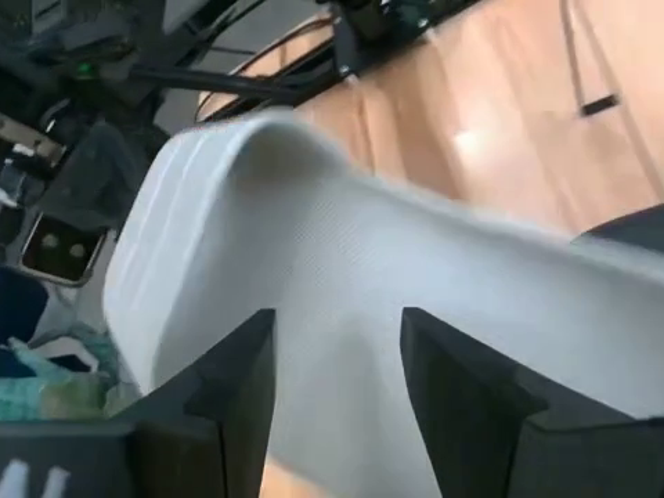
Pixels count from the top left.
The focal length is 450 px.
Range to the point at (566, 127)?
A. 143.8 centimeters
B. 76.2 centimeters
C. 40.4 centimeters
C
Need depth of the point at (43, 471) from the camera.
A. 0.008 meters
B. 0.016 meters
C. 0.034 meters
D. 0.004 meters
C
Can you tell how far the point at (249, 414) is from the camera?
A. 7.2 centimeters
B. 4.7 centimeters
A
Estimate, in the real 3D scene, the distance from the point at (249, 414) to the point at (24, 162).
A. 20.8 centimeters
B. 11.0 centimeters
A
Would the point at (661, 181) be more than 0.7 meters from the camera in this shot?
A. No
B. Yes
A
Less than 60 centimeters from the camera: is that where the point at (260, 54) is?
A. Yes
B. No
B
